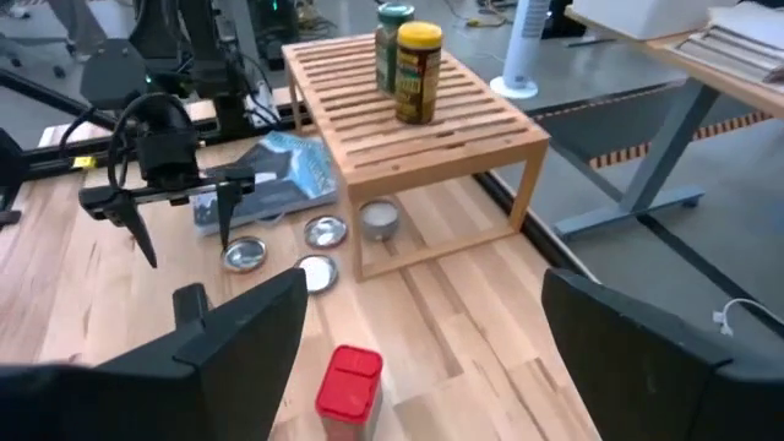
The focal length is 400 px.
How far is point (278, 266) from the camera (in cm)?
54.2
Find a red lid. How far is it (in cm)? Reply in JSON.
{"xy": [352, 377], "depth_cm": 34.8}
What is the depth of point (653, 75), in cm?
283.3
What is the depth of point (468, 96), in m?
0.55
